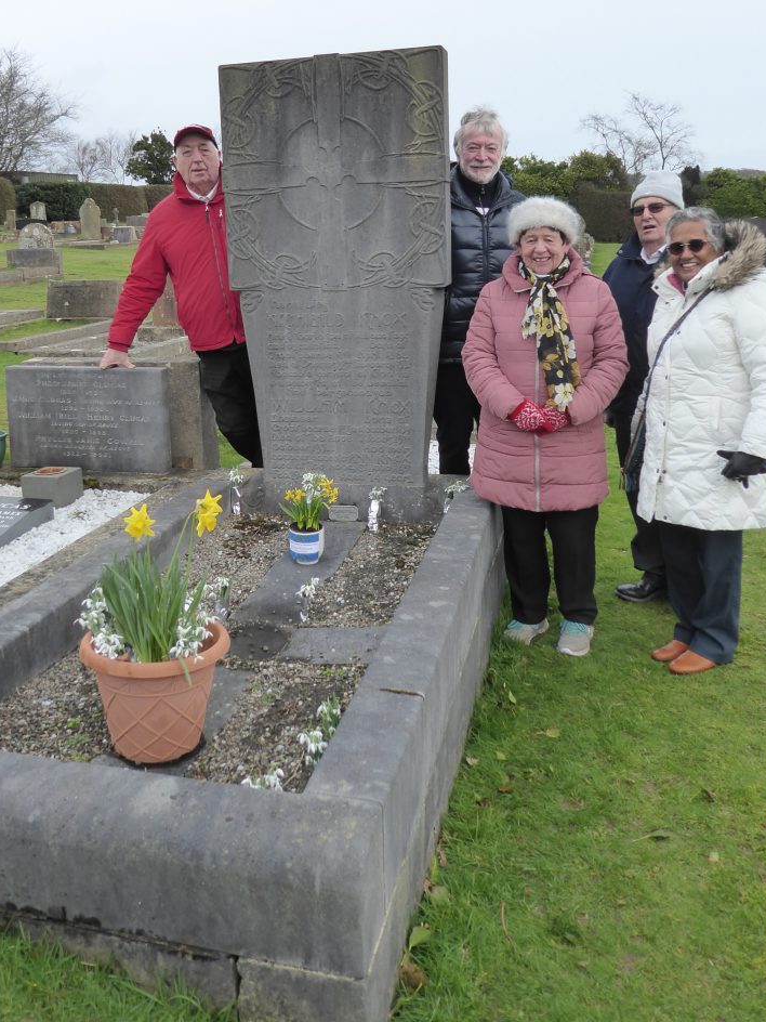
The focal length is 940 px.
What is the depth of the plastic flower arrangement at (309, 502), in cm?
443.4
